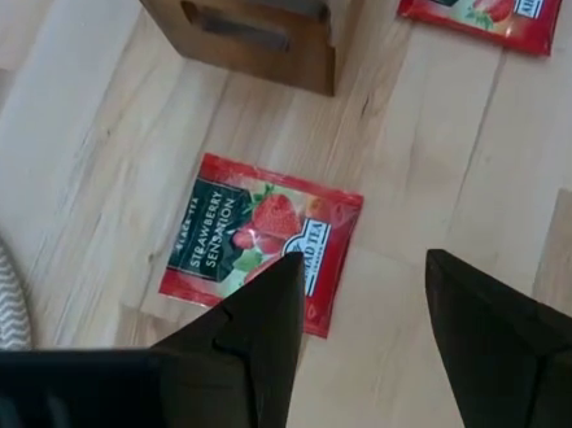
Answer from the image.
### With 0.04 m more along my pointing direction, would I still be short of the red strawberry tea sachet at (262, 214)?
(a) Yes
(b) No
a

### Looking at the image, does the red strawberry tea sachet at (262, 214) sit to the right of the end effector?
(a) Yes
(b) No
b

